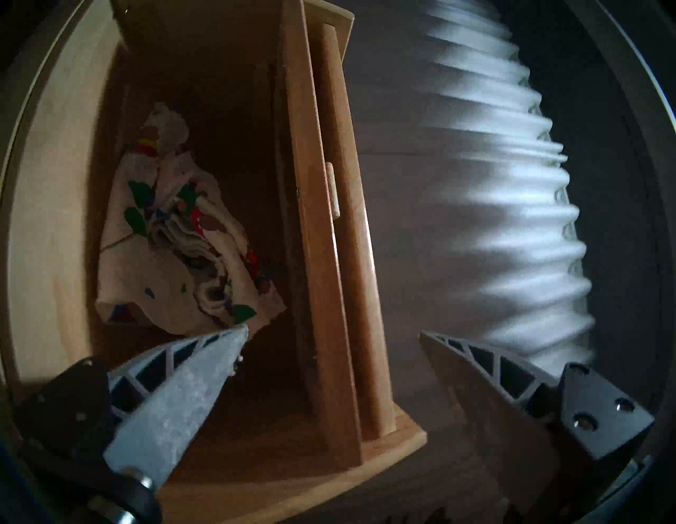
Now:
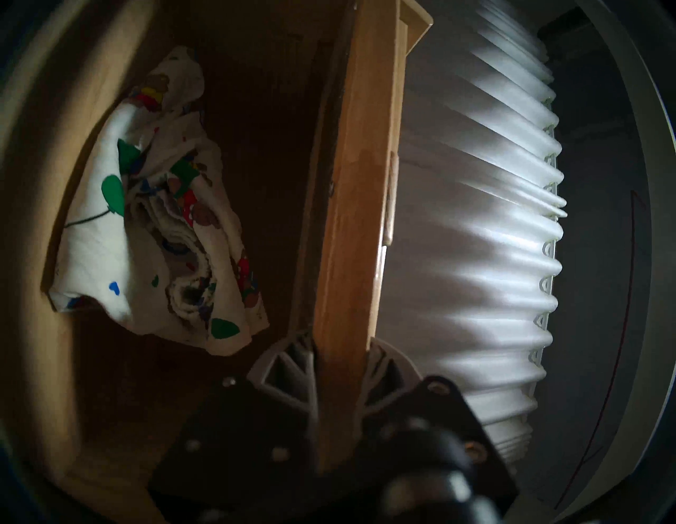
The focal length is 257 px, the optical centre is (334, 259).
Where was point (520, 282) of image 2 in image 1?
[543, 238]
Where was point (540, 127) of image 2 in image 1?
[515, 83]
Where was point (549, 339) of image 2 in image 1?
[588, 283]
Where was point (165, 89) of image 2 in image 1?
[157, 137]
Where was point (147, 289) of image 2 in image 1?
[178, 295]
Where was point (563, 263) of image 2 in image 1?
[580, 206]
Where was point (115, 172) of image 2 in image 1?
[133, 205]
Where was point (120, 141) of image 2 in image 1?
[130, 182]
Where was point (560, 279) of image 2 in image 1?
[581, 220]
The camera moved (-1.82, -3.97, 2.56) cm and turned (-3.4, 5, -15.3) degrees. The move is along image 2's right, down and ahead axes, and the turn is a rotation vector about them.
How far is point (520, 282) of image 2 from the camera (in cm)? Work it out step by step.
Same point in image 1: (543, 238)
Lens distortion: too large to triangulate
Depth by eye ≈ 142.0 cm
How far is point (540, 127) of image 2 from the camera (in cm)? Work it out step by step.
Same point in image 1: (515, 83)
Lens distortion: too large to triangulate
Depth by eye ≈ 151.7 cm
